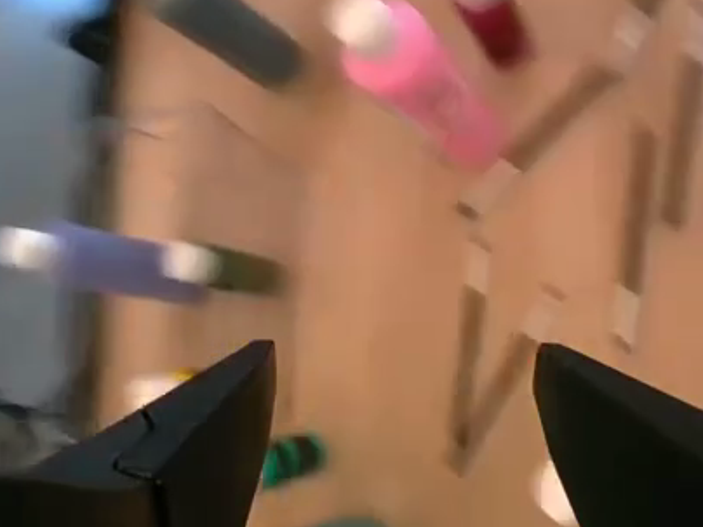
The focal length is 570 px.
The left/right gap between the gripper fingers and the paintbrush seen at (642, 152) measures 174 mm right.
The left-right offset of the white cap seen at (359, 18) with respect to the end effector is 7 mm left.
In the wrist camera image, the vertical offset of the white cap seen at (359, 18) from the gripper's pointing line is 77 mm up.
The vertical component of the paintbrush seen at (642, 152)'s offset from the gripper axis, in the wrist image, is 3 mm up.
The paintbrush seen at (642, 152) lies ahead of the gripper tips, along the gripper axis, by 263 mm.
